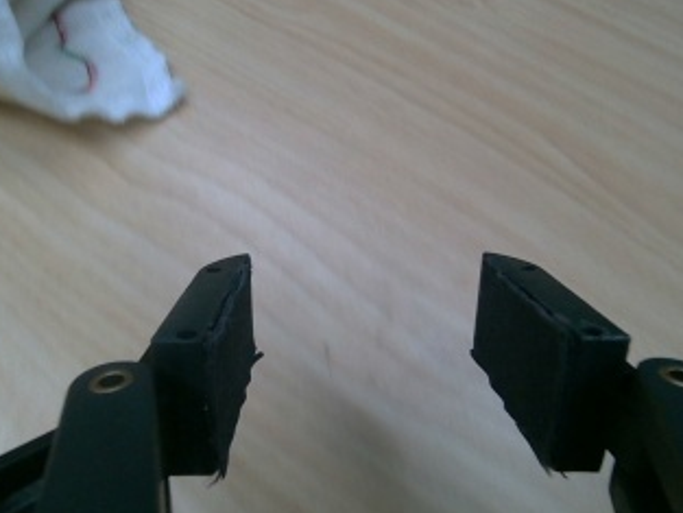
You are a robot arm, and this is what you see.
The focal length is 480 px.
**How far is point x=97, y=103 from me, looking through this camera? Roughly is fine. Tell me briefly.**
Depth: 18 cm.

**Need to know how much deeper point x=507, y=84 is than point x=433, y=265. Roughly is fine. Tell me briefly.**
I'd say 5 cm.

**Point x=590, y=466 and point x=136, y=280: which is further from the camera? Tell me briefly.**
Point x=136, y=280, I'd say.

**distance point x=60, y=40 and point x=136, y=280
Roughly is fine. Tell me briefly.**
Close to 12 cm.

